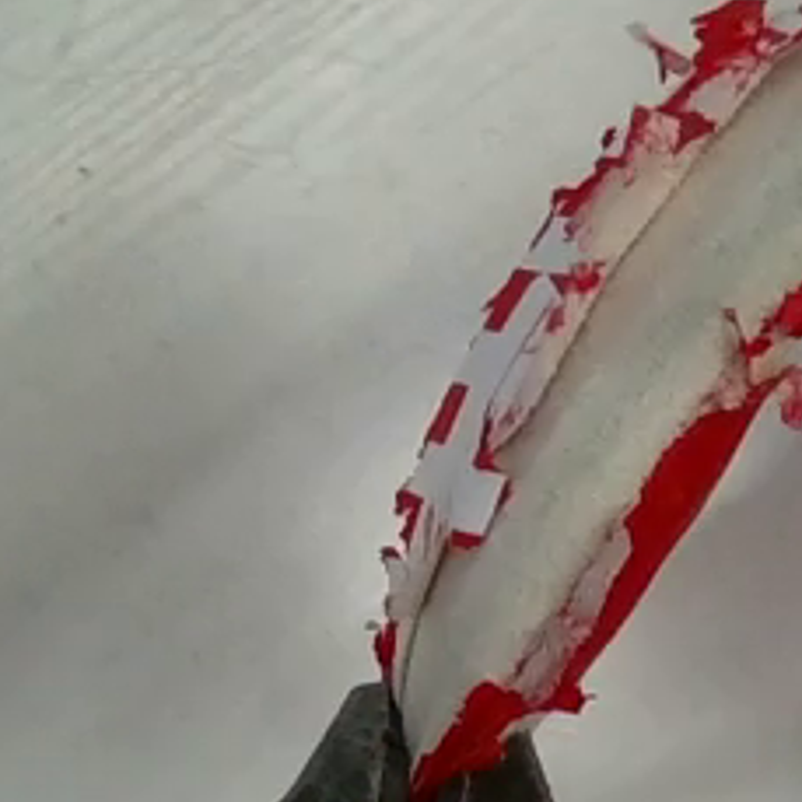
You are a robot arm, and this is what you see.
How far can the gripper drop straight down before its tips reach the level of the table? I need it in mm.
106 mm
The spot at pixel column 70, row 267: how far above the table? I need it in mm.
0 mm
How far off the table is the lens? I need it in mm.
245 mm
